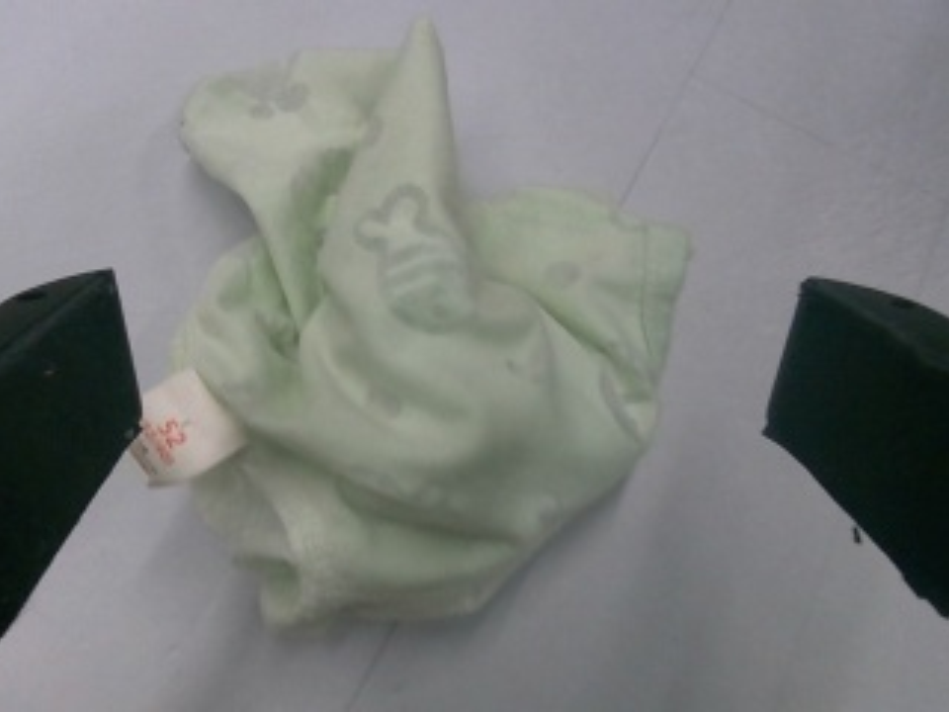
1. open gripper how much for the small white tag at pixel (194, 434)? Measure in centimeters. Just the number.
1.9
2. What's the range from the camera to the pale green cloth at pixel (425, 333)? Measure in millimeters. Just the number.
129
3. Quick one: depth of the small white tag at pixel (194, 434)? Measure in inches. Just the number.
5.2
